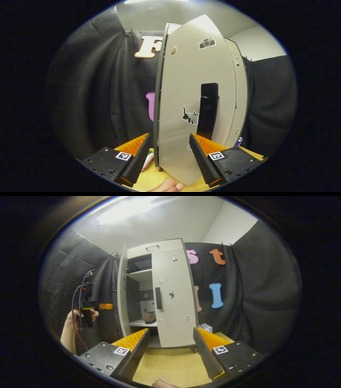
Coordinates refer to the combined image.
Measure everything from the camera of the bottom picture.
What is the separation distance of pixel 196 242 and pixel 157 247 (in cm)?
68.8

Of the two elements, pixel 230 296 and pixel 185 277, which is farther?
pixel 230 296

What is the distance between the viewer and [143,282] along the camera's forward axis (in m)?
0.91

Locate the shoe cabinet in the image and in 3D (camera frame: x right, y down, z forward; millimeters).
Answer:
[157,294], at (-82, 5, 512)

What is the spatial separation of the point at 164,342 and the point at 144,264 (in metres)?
0.83

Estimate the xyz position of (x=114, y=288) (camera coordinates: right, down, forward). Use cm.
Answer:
(-63.5, -6.5, 81.3)

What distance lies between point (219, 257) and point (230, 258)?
0.20m

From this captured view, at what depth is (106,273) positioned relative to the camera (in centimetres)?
78.9

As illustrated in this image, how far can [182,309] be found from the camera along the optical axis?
1.682ft

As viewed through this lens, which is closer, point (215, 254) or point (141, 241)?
point (215, 254)

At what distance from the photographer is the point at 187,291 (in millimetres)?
534

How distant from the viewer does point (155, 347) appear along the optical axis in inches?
21.14

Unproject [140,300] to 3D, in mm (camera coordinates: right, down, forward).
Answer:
(-328, 79, 887)

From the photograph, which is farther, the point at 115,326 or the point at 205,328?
the point at 115,326

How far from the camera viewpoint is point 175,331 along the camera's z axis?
0.49m

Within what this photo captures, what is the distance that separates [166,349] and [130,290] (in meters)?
0.67

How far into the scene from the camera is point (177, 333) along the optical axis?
486 mm

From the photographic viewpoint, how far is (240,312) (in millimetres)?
845
